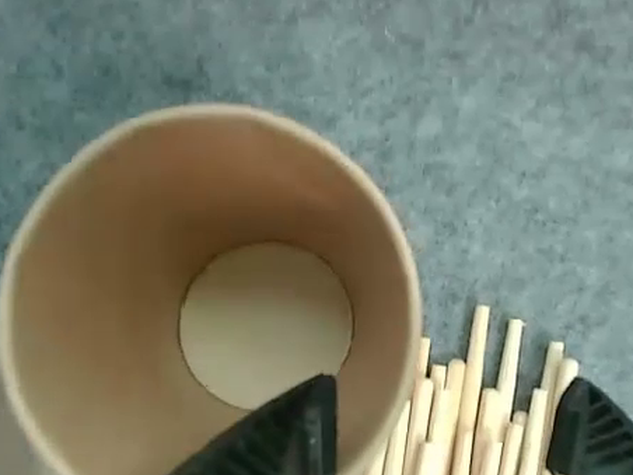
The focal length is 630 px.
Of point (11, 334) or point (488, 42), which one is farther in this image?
point (488, 42)

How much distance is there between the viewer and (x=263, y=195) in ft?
0.521

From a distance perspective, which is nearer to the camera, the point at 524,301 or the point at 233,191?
the point at 233,191

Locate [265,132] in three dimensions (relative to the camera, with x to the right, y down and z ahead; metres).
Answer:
(-0.010, -0.020, 0.123)

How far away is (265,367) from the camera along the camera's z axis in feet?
0.644

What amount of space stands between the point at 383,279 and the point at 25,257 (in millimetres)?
68

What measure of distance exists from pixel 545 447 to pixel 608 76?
12.4cm

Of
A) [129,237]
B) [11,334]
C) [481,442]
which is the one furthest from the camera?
[481,442]

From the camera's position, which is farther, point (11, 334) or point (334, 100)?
point (334, 100)

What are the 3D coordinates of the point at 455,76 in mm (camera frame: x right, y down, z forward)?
(46, -53, 210)

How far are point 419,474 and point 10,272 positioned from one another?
0.132 m

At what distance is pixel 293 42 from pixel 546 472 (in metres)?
0.158

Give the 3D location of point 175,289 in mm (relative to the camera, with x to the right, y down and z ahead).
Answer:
(-41, 15, 187)

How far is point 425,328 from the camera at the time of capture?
198 millimetres

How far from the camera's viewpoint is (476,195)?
0.666 feet

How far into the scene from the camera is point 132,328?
0.158 metres

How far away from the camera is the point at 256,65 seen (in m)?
0.212

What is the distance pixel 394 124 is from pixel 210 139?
93mm

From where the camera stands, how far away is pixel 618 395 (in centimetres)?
19.4

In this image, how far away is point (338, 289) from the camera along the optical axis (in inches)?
7.77

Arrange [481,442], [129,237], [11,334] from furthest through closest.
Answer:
1. [481,442]
2. [129,237]
3. [11,334]

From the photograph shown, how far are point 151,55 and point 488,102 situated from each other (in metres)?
0.110

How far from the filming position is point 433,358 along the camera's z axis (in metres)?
0.198
